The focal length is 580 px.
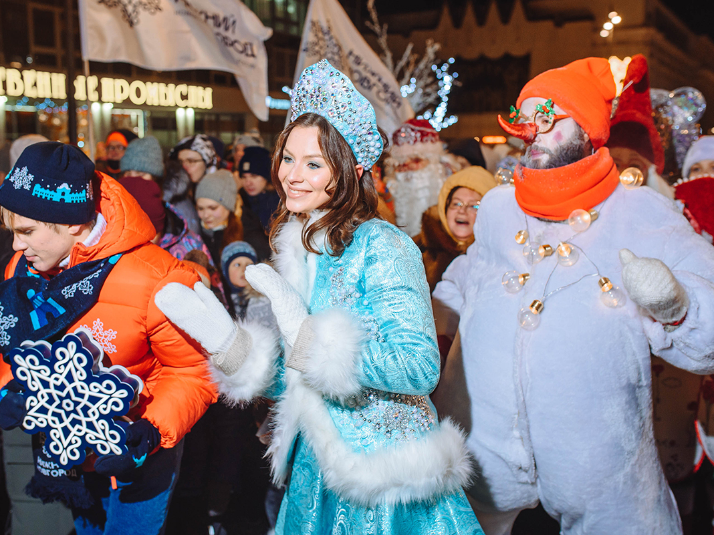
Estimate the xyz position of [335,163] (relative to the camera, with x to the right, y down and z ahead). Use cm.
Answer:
(-7, -32, 178)

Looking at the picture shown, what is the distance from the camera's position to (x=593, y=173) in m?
2.13

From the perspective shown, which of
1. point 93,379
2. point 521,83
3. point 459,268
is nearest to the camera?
point 93,379

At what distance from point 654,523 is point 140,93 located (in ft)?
70.0

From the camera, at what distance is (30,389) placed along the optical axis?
195 centimetres

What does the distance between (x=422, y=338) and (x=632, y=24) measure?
38.5 meters

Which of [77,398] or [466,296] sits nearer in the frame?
[77,398]

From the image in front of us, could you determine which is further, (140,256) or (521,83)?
(521,83)

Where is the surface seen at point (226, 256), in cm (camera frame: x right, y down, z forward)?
(-91, -8, 400)

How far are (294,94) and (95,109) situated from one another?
67.6ft

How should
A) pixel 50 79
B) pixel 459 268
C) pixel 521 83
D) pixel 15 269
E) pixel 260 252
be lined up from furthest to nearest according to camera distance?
pixel 521 83 > pixel 50 79 > pixel 260 252 > pixel 459 268 > pixel 15 269

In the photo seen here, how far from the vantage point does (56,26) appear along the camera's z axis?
61.4 ft

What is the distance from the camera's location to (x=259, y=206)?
16.6 ft

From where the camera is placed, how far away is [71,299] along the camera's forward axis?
6.69 ft

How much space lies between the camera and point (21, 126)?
17.5 metres

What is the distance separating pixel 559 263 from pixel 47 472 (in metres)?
2.05

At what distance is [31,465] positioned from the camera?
8.92 ft

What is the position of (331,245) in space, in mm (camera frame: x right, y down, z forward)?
(-77, -68, 1781)

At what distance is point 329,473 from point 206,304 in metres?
0.62

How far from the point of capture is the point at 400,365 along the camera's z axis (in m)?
1.54

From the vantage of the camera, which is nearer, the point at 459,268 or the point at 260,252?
the point at 459,268

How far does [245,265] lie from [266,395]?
208cm

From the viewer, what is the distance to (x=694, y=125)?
4.49m
